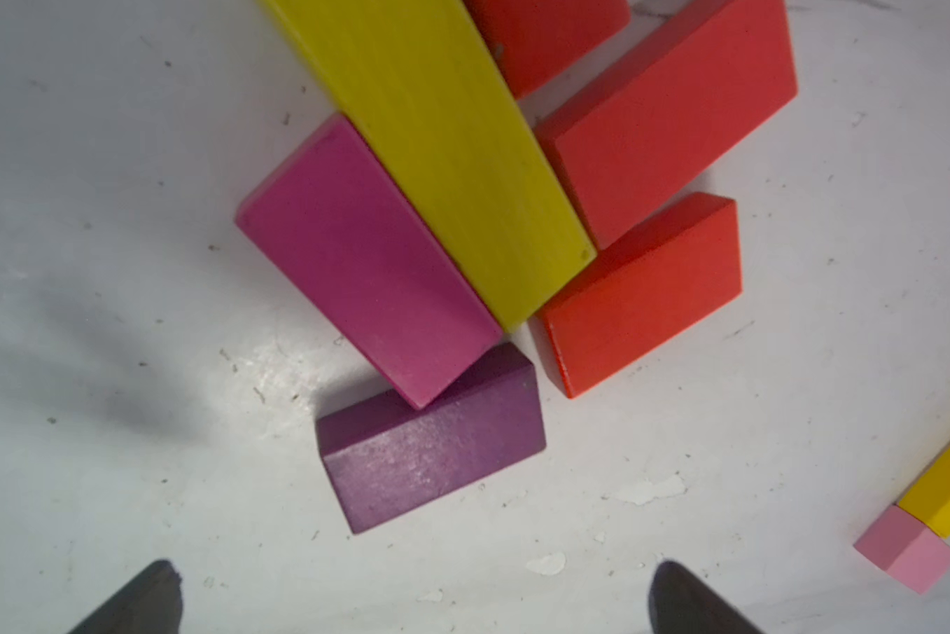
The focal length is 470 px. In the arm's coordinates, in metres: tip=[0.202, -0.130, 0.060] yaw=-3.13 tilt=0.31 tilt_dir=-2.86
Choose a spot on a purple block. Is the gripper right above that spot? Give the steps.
Purple block: pixel (400, 457)
Going straight down, the gripper lands at: (385, 483)
Gap right in the picture ≈ 0.004 m
Gap up in the picture ≈ 0.007 m
Picture right, in the arm's axes = (cos(yaw), sin(yaw)) = (cos(-3.13), sin(-3.13)) = (-1.000, -0.012)
Picture up, in the arm's axes = (-sin(yaw), cos(yaw)) = (0.012, -1.000)
Move = gap right × picture right + gap up × picture up = 0.004 × (-1.000, -0.012) + 0.007 × (0.012, -1.000) = (-0.004, -0.007) m
Target = tip + move = (0.202, -0.130) + (-0.004, -0.007) = (0.198, -0.137) m
Length of the move = √((-0.004)² + (-0.007)²) = 0.008 m
Lined up (within 0.02 m)? 0.008 < 0.02, so yes
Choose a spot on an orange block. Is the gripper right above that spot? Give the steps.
Orange block: pixel (666, 276)
Going straight down, the gripper lands at: (385, 483)
Gap right in the picture ≈ 0.077 m
Gap up in the picture ≈ 0.046 m
Picture right, in the arm's axes = (cos(yaw), sin(yaw)) = (cos(-3.13), sin(-3.13)) = (-1.000, -0.012)
Picture up, in the arm's axes = (-sin(yaw), cos(yaw)) = (0.012, -1.000)
Move = gap right × picture right + gap up × picture up = 0.077 × (-1.000, -0.012) + 0.046 × (0.012, -1.000) = (-0.076, -0.047) m
Target = tip + move = (0.202, -0.130) + (-0.076, -0.047) = (0.126, -0.177) m
Length of the move = √((-0.076)² + (-0.047)²) = 0.089 m
Lined up (within 0.02 m)? 0.089 ≥ 0.02, so no
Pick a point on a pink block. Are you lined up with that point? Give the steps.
Pink block: pixel (330, 220)
Going straight down, the gripper lands at: (385, 483)
Gap right in the picture ≈ -0.009 m
Gap up in the picture ≈ 0.065 m
Picture right, in the arm's axes = (cos(yaw), sin(yaw)) = (cos(-3.13), sin(-3.13)) = (-1.000, -0.012)
Picture up, in the arm's axes = (-sin(yaw), cos(yaw)) = (0.012, -1.000)
Move = gap right × picture right + gap up × picture up = -0.009 × (-1.000, -0.012) + 0.065 × (0.012, -1.000) = (0.010, -0.065) m
Target = tip + move = (0.202, -0.130) + (0.010, -0.065) = (0.212, -0.195) m
Length of the move = √(0.010² + (-0.065)²) = 0.066 m
Lined up (within 0.02 m)? 0.066 ≥ 0.02, so no
